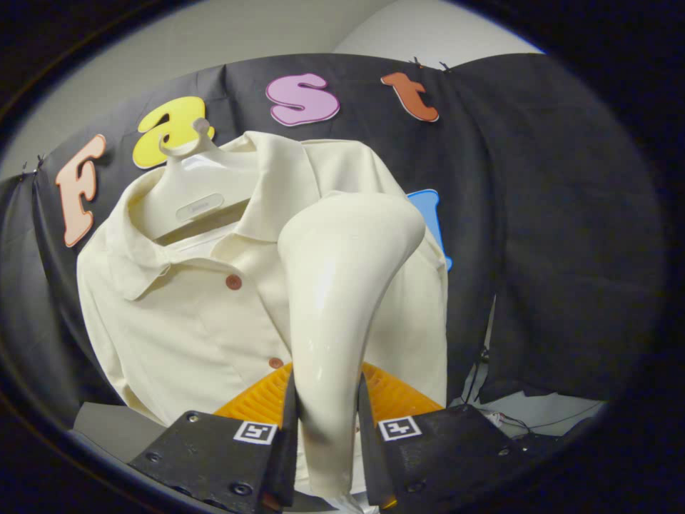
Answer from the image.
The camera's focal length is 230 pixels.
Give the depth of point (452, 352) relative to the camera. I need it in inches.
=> 31.4
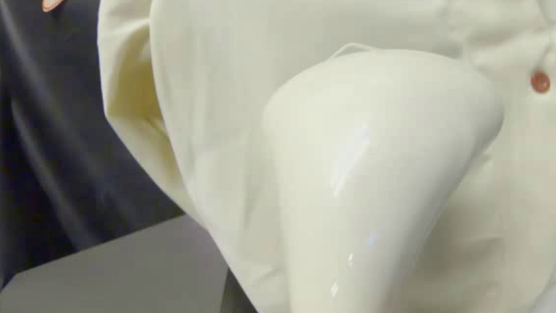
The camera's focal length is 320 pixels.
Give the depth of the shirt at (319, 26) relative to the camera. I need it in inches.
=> 6.2
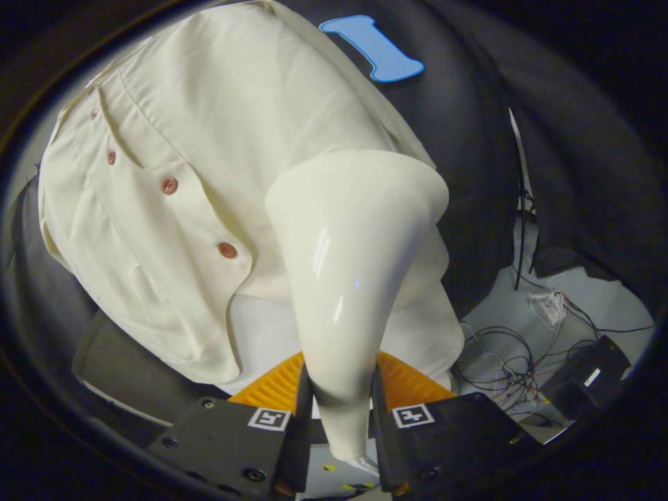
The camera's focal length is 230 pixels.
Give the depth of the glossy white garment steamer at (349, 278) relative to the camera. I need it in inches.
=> 3.9
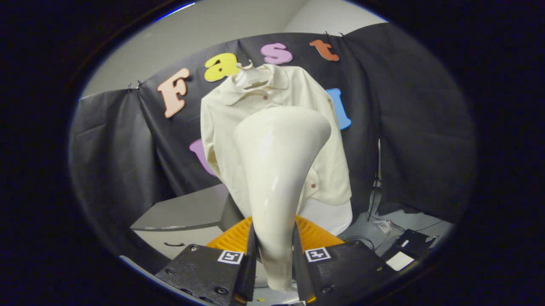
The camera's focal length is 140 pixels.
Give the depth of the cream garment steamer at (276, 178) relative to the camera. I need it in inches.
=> 4.0
